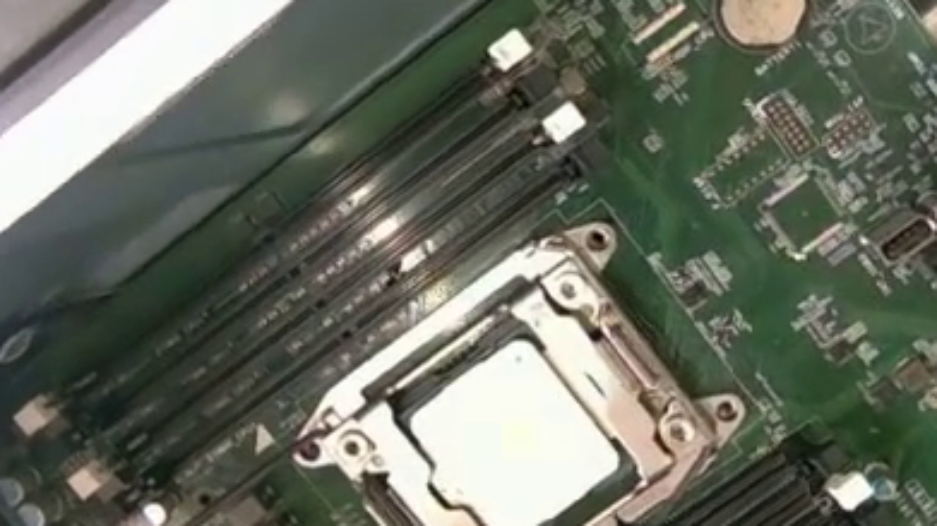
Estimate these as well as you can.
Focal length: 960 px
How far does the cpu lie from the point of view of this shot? 9.5 in
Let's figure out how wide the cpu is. 1.7 in
